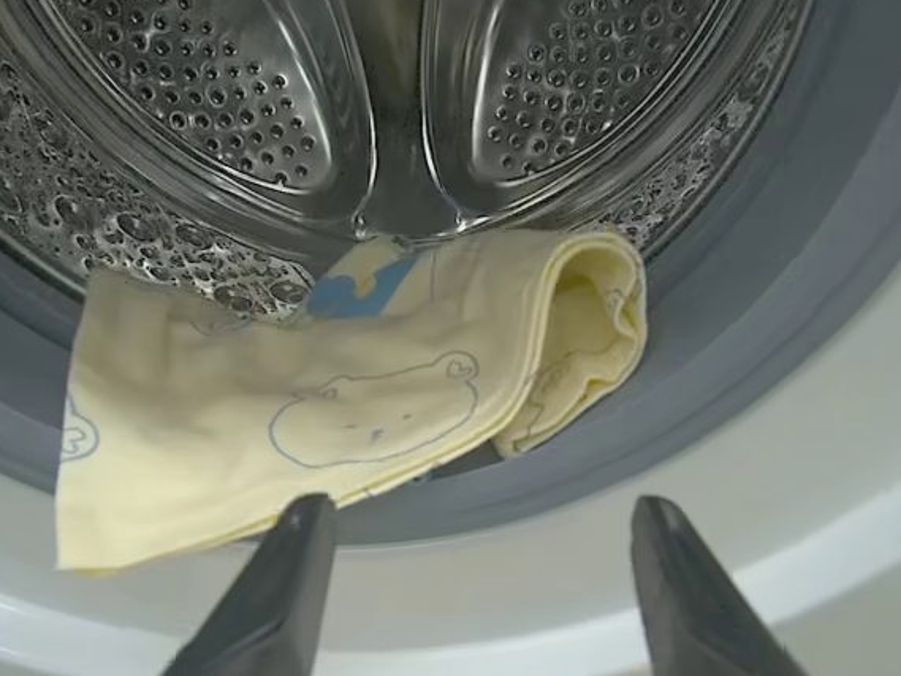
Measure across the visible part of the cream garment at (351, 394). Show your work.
Real size ≈ 17.6 cm
Endpoints: (65, 424), (633, 365)
Apparent size = sqrt((633 - 65)^2 + (424 - 365)^2) = 571 px
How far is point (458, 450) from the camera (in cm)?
24.4
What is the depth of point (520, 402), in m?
0.244
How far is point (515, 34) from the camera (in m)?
0.513
